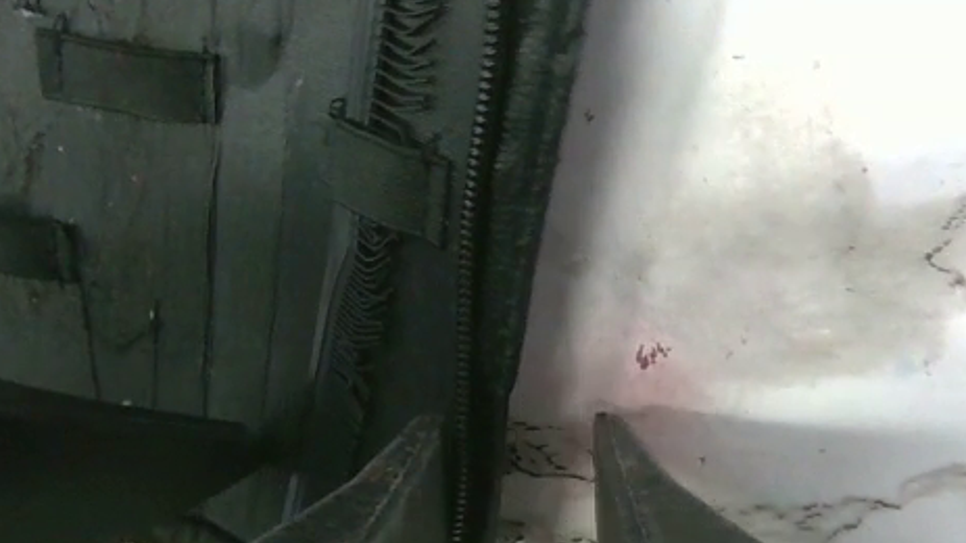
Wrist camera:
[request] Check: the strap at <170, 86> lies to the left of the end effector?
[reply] Yes
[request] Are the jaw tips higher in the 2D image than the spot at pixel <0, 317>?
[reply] No.
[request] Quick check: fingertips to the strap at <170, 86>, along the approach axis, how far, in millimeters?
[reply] 76 mm.
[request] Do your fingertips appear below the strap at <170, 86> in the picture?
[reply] Yes.
